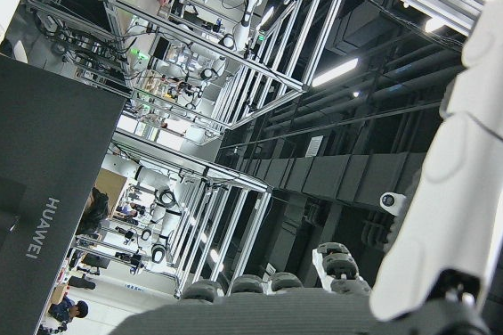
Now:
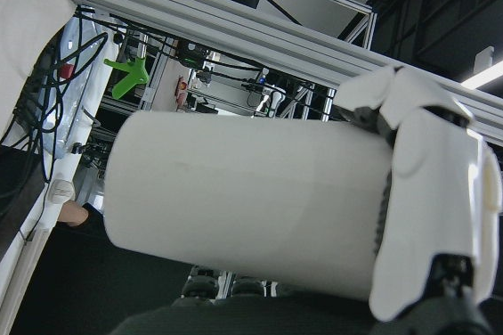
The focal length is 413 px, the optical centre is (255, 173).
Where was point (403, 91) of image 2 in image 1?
moved
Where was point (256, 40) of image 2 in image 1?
out of view
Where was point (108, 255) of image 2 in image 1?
[9, 71]
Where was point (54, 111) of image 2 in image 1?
out of view
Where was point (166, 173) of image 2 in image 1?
out of view
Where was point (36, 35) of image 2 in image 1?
out of view
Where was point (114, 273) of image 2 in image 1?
[13, 89]
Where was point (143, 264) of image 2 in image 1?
[43, 84]
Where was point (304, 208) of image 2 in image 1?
out of view
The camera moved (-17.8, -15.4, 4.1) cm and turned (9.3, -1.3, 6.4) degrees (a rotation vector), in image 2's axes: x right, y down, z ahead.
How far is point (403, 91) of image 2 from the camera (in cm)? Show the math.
In image 1: it moved, so can't triangulate
Depth ≈ 9.6 cm
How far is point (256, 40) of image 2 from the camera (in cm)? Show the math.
In image 1: out of view, so can't triangulate
Depth ≈ 55.6 cm
